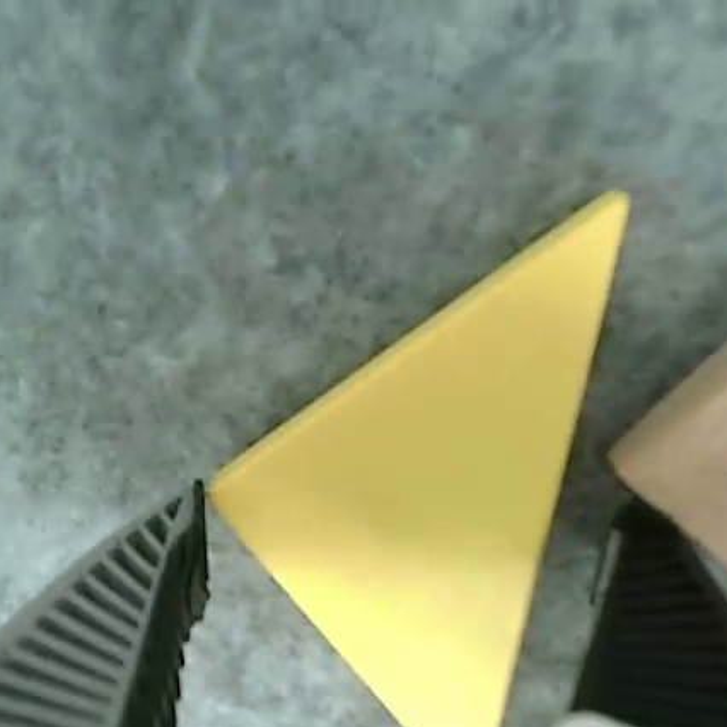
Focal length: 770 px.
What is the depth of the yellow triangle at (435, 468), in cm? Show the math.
True span: about 4.7 cm
Opposite edges: (277, 429), (556, 499)
Span in the image = sqrt((556 - 277)^2 + (499 - 429)^2) = 288 px
Depth = focal length * true span / span in the image = 770 * 4.7 / 288 = 12.6 cm
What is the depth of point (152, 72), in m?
0.12
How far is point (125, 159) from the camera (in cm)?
12.3
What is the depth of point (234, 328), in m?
0.13
